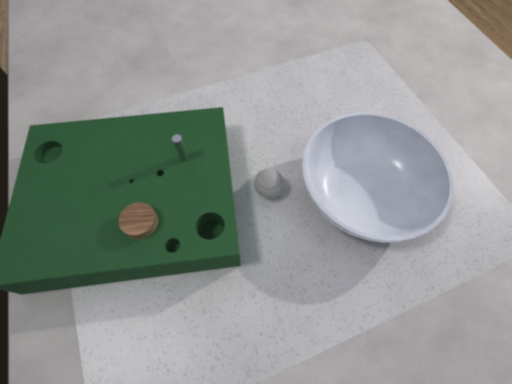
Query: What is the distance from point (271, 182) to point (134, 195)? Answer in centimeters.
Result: 11
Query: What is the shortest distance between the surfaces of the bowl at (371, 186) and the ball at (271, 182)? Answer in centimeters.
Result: 2
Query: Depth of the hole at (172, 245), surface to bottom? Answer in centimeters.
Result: 1
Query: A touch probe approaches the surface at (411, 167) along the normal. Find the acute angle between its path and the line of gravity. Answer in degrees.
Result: 43
